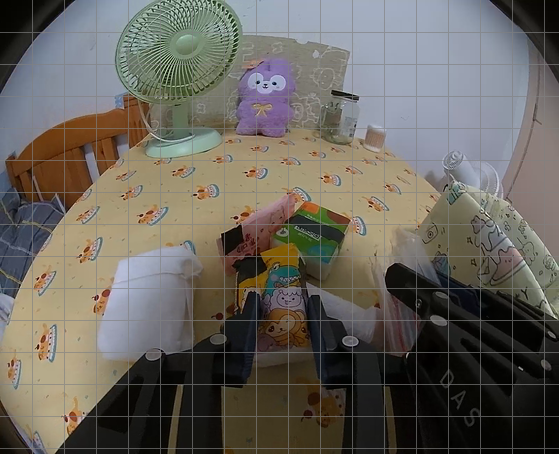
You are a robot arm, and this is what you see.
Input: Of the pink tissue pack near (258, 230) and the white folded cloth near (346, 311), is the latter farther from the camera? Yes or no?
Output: No.
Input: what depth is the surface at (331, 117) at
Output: 454 mm.
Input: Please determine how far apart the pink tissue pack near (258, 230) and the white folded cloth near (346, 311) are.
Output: 91 mm.
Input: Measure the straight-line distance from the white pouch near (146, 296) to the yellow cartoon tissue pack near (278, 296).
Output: 86 mm.
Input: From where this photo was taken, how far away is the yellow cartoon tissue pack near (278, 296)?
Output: 116 mm.
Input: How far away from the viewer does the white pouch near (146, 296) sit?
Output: 118 mm.
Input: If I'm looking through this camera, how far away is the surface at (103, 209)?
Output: 215 mm.
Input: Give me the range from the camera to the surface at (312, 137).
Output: 503 mm.
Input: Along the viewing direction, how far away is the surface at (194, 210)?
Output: 229 mm.
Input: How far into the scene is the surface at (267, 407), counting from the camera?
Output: 101 mm.
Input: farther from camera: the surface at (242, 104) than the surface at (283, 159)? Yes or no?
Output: Yes.
